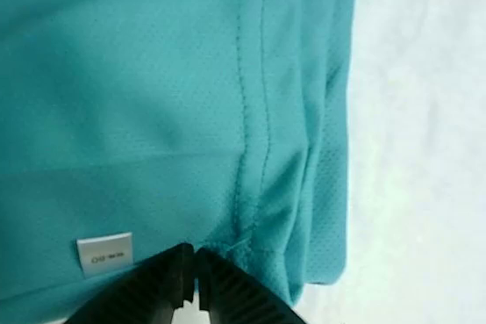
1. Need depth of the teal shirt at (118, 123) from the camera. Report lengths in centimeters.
11.1 centimeters
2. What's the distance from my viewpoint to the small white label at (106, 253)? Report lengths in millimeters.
123 millimeters
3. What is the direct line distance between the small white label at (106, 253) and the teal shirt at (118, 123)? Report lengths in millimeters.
41 millimeters
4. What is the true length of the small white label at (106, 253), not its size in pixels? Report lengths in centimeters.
1.6 centimeters
